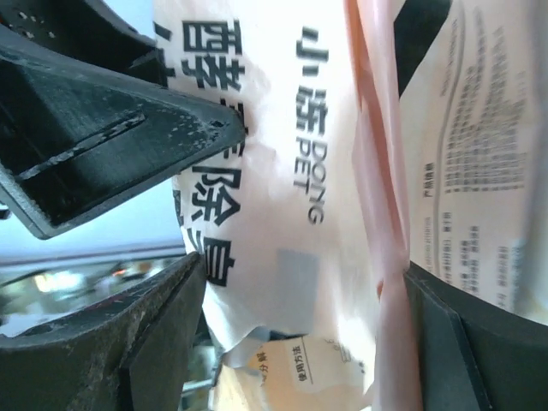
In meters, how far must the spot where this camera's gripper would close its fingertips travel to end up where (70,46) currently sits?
0.159

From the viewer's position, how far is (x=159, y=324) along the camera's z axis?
101 mm

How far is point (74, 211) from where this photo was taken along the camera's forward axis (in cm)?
14.4

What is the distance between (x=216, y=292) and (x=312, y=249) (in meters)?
0.042

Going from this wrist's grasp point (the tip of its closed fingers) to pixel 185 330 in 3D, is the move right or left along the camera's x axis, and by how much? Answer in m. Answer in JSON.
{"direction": "left", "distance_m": 0.038}

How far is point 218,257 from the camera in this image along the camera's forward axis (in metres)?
0.146

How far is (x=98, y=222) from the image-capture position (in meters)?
0.755

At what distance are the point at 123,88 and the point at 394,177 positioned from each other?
95 mm

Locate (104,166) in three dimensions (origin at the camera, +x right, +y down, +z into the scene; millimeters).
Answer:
(-61, -14, 141)

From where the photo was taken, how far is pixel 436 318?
88 mm

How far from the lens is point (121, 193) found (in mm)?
141

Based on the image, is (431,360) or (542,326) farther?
(431,360)

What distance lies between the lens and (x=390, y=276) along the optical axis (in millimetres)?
119

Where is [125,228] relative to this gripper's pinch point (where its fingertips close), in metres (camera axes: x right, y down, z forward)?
(-0.311, 0.025, 0.636)

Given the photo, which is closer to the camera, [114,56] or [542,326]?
[542,326]

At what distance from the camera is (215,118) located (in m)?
0.132

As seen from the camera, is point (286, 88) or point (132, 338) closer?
point (132, 338)

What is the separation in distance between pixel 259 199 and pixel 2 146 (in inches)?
3.51

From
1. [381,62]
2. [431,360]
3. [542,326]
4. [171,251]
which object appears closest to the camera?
[542,326]

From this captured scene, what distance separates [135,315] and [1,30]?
10.8 cm

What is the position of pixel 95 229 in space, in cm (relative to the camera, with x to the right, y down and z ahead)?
(-35.2, 4.7, 76.4)

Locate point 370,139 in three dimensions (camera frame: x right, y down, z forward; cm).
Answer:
(3.3, -2.2, 12.2)

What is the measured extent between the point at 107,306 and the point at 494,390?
0.282ft

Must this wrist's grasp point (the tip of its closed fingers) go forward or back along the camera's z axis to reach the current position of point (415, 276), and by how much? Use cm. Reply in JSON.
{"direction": "back", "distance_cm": 3.8}

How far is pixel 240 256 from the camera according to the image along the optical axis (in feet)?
0.476

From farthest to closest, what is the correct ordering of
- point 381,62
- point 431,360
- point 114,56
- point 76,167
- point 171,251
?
point 171,251, point 114,56, point 76,167, point 381,62, point 431,360

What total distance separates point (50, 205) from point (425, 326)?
135 millimetres
